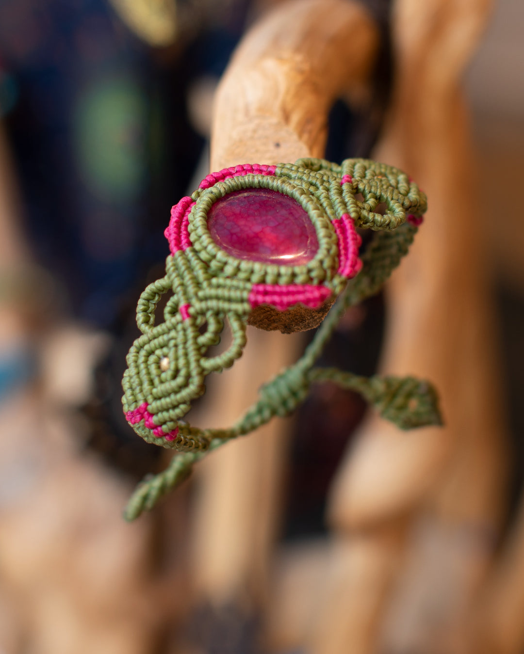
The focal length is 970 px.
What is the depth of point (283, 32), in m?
0.241
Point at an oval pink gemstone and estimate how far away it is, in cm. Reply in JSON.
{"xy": [262, 228], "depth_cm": 17.8}
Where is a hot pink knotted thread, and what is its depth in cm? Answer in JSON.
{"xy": [287, 295], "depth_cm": 16.7}
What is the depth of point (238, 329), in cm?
16.9
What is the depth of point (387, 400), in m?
0.229
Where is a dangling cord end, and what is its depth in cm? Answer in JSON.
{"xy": [159, 485], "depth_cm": 21.4}
